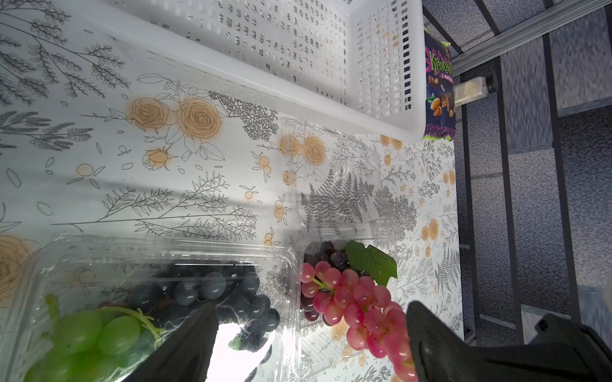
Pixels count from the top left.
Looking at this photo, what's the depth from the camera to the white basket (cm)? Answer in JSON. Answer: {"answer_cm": 35.1}
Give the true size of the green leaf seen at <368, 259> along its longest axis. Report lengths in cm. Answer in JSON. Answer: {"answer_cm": 7.2}
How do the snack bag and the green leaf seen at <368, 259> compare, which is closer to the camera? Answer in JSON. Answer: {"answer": "green leaf"}
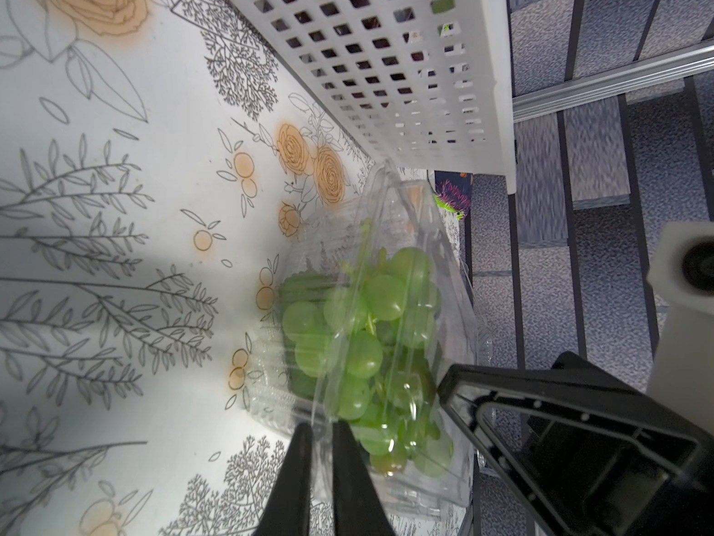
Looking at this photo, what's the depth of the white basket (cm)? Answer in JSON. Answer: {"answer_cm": 14.1}
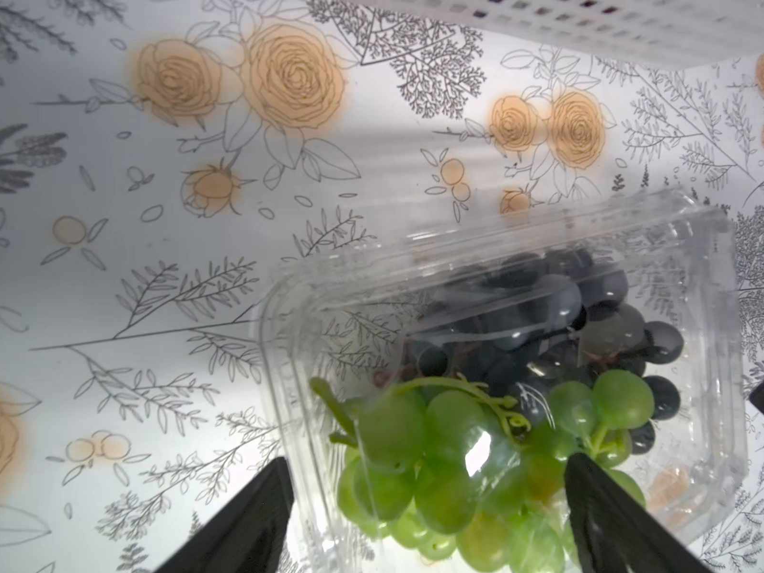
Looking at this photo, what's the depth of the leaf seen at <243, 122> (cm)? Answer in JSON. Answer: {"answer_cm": 13.1}
